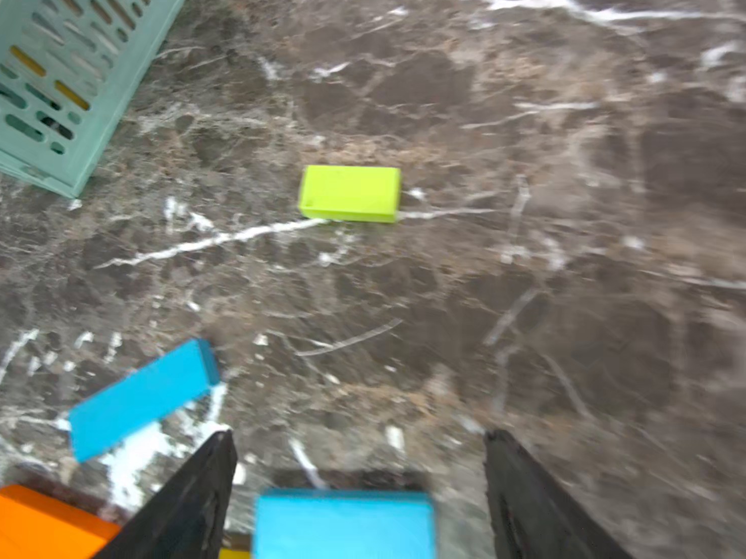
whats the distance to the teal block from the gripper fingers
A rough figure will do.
Around 10 cm.
